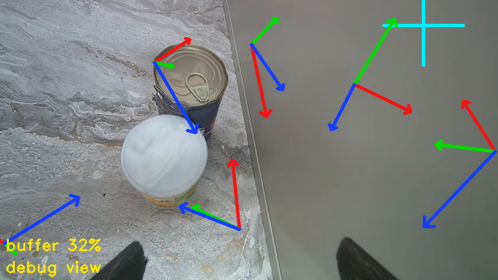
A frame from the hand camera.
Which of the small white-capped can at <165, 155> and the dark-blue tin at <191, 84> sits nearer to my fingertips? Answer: The small white-capped can
